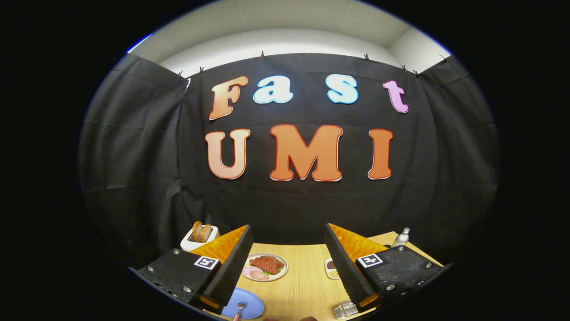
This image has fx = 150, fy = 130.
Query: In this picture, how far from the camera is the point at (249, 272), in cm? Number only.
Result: 39.3
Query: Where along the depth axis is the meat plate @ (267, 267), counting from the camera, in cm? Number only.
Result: 43.0
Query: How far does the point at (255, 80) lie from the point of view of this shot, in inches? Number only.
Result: 28.4
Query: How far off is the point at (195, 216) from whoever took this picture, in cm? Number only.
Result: 81.8
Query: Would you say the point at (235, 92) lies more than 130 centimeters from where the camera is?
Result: no
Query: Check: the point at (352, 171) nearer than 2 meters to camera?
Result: yes
